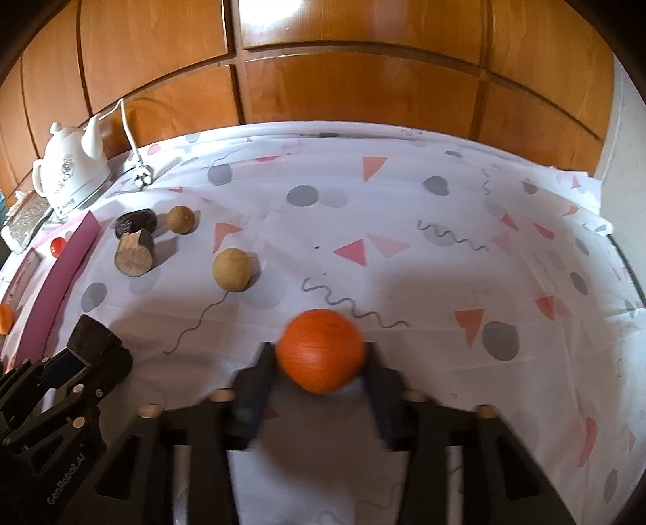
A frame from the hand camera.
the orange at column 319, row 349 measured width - 3.6cm
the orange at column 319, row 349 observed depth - 9.6cm
